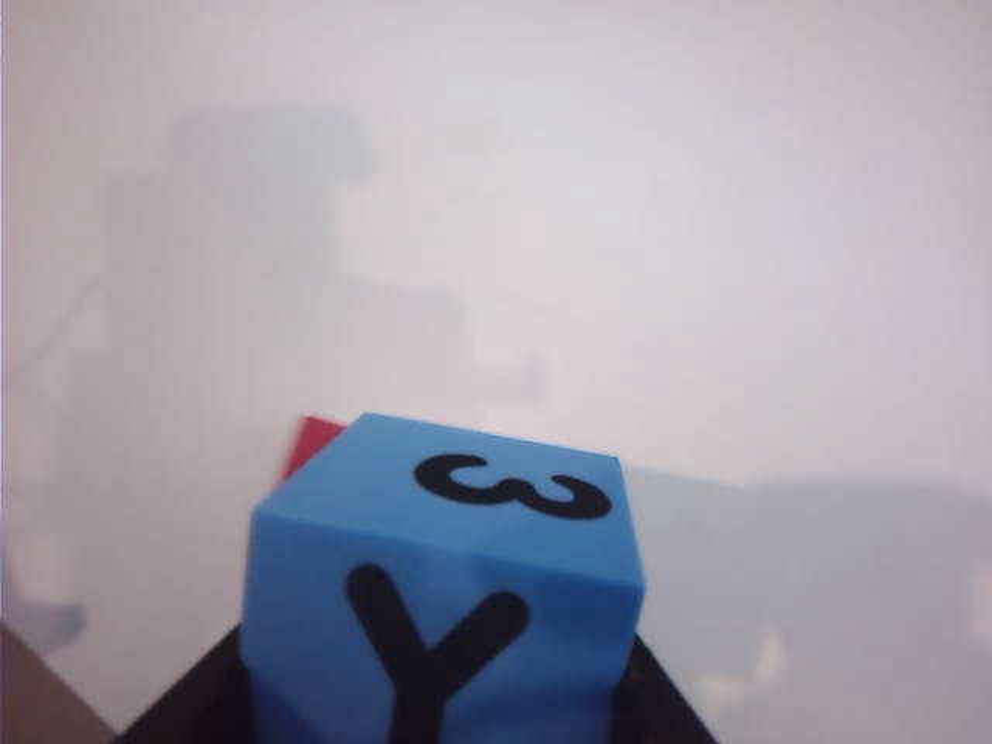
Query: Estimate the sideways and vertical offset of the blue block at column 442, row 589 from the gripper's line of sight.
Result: right 0.1 centimetres; up 1.0 centimetres
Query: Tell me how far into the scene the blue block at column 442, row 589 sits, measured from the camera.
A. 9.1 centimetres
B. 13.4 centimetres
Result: A. 9.1 centimetres
